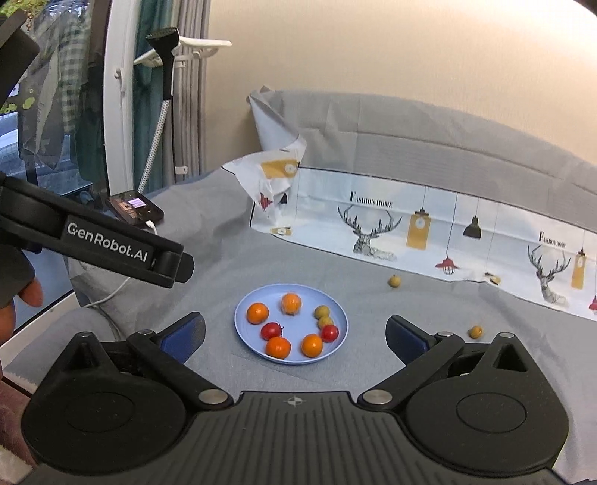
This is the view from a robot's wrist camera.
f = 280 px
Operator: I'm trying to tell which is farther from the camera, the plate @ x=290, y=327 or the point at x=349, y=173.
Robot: point at x=349, y=173
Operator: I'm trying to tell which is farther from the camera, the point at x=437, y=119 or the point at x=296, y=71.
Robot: point at x=296, y=71
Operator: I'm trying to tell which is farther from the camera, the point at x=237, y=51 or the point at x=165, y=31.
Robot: point at x=237, y=51
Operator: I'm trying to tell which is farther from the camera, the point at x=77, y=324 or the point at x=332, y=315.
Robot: point at x=332, y=315
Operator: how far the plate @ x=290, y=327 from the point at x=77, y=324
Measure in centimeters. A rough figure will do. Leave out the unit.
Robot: 36
